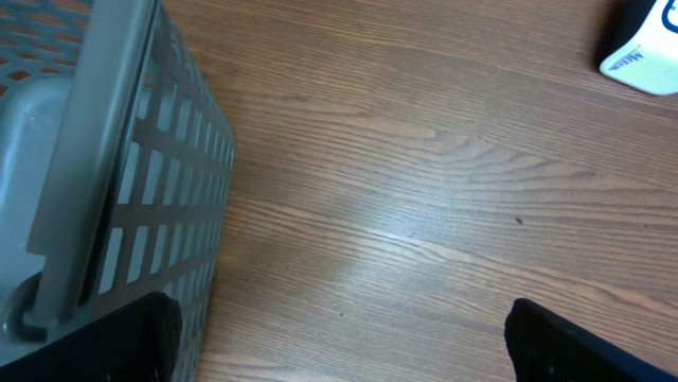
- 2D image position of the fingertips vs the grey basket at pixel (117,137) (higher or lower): lower
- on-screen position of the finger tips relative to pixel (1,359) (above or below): above
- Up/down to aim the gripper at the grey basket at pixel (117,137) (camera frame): up
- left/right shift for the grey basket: left 3 inches
